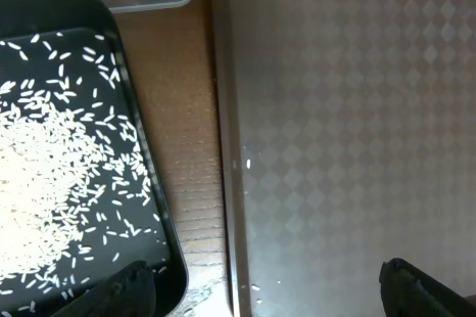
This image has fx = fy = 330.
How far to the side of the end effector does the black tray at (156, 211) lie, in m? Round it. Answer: left 0.07 m
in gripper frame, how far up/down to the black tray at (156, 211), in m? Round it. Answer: down 0.06 m
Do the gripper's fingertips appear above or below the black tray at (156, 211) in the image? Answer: below
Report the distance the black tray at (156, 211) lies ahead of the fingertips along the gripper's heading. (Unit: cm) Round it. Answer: 11 cm
